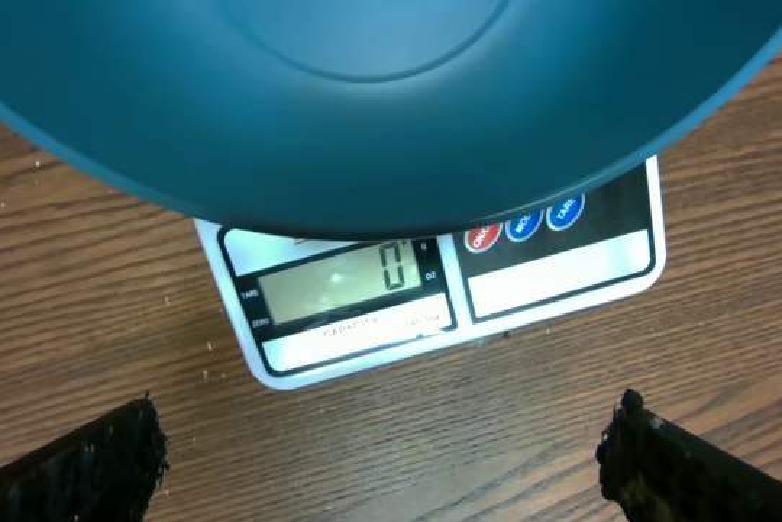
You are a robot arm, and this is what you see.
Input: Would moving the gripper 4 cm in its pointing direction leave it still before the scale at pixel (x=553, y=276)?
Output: yes
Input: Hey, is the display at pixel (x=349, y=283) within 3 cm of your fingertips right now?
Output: no
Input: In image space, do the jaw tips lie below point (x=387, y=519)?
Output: No.
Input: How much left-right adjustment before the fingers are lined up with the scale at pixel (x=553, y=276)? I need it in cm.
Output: It's 5.6 cm to the right.
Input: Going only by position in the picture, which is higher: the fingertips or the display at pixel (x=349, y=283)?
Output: In the picture, the display at pixel (x=349, y=283) appears higher than the fingertips.
